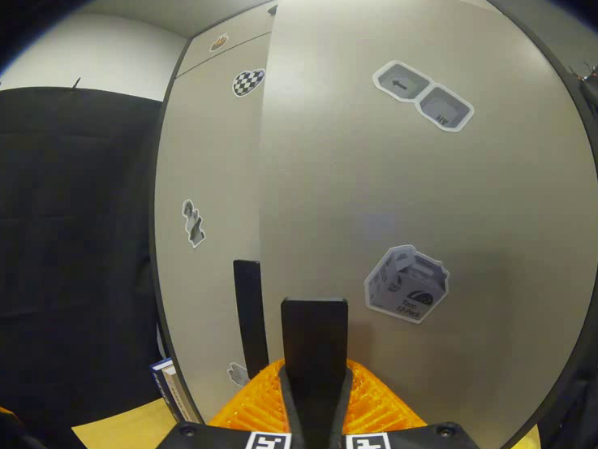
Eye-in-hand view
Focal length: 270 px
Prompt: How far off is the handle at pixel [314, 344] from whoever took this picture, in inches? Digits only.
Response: 4

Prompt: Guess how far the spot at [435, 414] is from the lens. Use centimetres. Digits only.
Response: 11

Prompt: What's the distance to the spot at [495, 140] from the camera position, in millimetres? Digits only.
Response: 108

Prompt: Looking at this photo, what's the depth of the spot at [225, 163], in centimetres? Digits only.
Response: 27

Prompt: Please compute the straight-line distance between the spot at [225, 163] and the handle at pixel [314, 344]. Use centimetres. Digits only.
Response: 23

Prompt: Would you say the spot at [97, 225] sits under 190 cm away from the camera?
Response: Yes

